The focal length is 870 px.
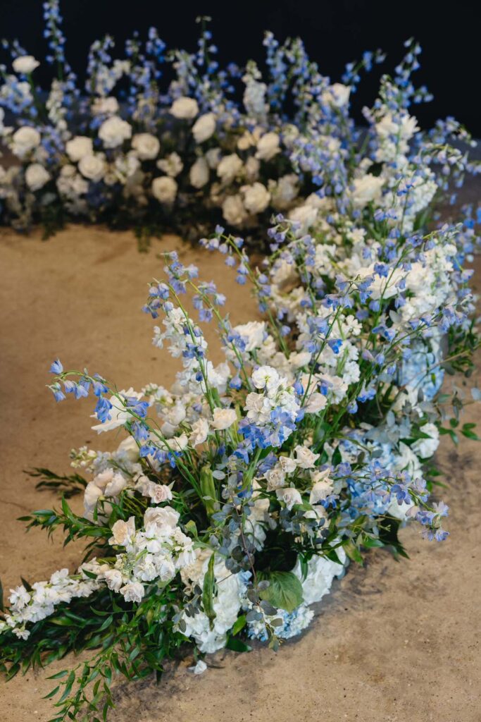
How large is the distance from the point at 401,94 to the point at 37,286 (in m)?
1.69

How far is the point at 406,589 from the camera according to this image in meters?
2.31

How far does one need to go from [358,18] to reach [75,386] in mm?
3759

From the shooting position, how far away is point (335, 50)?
4.93 metres

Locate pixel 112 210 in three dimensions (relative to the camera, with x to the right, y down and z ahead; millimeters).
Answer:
(-618, -725, 4219)

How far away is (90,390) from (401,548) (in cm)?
125

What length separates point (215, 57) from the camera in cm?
507

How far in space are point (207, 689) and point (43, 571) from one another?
1.94 feet

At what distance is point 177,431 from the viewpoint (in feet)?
7.11

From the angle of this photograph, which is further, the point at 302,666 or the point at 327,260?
the point at 327,260

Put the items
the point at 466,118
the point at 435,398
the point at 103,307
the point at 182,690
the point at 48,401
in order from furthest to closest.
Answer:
the point at 466,118, the point at 103,307, the point at 48,401, the point at 435,398, the point at 182,690

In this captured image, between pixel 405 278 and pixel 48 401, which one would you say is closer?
pixel 405 278

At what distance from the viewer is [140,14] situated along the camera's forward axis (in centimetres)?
510

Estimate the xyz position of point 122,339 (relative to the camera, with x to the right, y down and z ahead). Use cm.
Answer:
(-45, -8, 334)

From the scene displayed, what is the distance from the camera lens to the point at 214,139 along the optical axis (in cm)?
396

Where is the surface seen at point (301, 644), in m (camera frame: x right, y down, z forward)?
(0.15, 0.70, 2.16)

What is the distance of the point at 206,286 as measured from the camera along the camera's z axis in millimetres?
2061

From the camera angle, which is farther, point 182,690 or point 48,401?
point 48,401

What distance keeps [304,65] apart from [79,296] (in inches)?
52.5

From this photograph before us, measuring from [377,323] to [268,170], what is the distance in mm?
1652

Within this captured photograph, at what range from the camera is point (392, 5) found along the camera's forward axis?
473cm

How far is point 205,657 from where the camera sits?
2131 mm

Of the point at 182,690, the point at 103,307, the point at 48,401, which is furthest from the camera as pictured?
the point at 103,307
